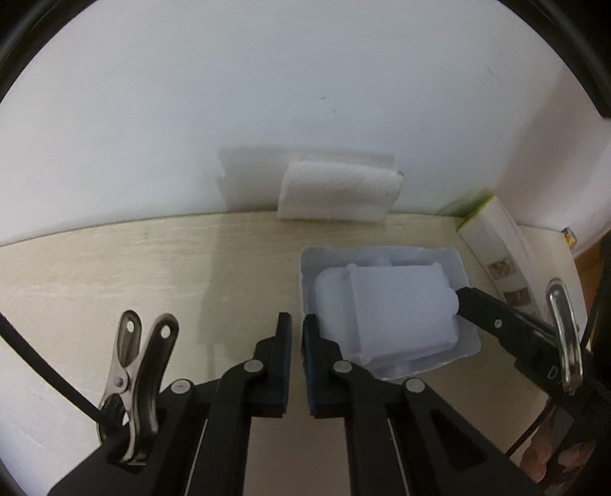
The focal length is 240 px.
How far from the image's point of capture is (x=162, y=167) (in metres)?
0.113

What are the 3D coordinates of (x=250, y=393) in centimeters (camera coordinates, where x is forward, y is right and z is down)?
(6.9, -1.6, 4.5)

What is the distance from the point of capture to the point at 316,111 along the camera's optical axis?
97 millimetres

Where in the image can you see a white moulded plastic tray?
[382, 305]

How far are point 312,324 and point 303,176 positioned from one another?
0.262 ft

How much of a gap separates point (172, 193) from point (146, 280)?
5.8 centimetres

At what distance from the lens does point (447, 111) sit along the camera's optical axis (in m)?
0.091

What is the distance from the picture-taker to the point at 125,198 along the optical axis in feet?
0.411

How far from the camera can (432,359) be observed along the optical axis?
11.3 centimetres

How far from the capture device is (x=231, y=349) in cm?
11.0

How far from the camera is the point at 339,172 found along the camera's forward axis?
0.418 feet

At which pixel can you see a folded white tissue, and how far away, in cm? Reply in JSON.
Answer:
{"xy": [338, 193], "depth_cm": 13.7}

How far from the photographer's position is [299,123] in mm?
102

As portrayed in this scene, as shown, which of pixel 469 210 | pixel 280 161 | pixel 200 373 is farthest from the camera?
pixel 469 210

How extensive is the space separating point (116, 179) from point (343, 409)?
17.0cm

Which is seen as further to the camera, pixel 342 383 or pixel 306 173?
pixel 306 173

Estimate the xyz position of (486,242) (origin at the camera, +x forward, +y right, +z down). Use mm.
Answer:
(148, 159, -15)

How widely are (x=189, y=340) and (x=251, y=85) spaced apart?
0.128 m

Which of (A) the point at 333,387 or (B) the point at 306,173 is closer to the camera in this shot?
(A) the point at 333,387
